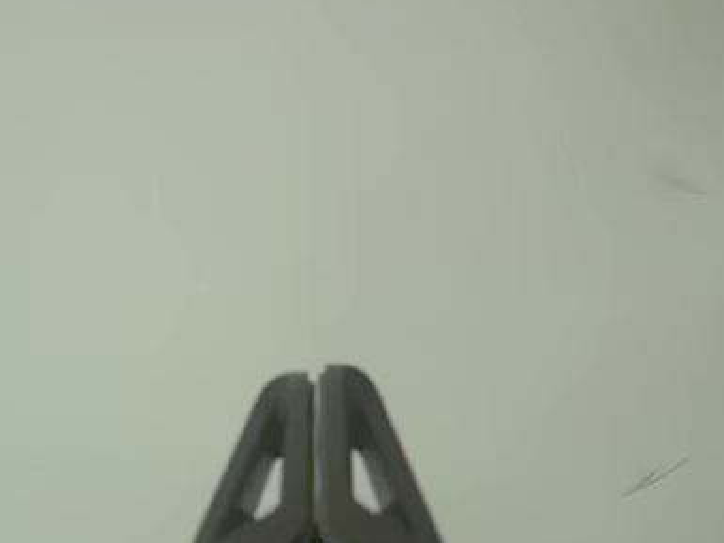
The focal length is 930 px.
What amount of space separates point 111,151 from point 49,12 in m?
0.083

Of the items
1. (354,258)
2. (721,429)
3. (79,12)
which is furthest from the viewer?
(721,429)

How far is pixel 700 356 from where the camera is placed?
69.6cm

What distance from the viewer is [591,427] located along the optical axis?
71.1 centimetres

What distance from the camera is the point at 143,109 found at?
531mm

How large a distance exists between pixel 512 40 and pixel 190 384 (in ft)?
0.977

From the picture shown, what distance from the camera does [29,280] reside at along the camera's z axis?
0.568 m

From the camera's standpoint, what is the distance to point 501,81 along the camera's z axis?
1.856 feet

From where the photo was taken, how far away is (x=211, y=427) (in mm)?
645

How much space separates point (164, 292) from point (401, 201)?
0.160 meters

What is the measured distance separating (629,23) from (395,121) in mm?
142

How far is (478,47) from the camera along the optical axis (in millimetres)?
554

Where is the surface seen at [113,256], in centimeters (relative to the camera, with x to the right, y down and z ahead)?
(-15.5, -1.0, 57.1)

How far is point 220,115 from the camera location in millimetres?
542

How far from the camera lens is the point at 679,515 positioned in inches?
30.42

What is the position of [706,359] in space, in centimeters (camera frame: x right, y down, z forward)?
(24.7, 6.5, 69.9)

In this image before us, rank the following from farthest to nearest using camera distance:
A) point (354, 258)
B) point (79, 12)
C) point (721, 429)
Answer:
point (721, 429)
point (354, 258)
point (79, 12)

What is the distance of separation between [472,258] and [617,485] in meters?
0.251

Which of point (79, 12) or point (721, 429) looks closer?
point (79, 12)

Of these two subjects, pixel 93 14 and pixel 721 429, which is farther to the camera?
pixel 721 429

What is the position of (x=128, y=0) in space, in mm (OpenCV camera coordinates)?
(-125, -145, 503)

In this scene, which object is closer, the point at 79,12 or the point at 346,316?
the point at 79,12

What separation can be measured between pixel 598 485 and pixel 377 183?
32.5cm
